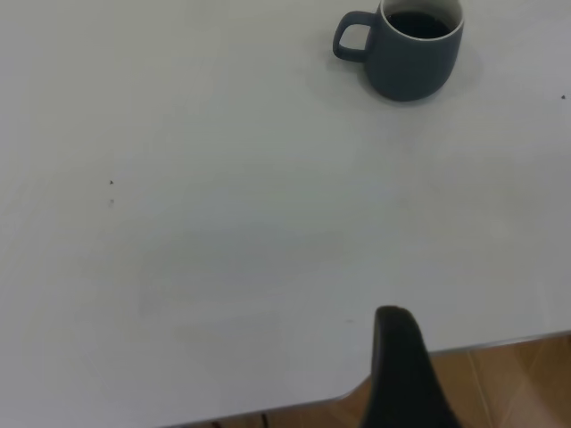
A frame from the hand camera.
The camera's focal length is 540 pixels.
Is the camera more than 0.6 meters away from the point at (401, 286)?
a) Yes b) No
b
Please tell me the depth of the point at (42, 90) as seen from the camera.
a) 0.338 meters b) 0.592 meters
b
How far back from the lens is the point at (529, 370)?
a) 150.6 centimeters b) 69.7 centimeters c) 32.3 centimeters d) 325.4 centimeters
a
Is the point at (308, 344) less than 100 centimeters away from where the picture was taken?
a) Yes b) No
a
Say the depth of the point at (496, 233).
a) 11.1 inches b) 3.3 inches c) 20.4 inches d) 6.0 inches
c
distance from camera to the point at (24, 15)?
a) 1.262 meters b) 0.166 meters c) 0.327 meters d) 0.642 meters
d
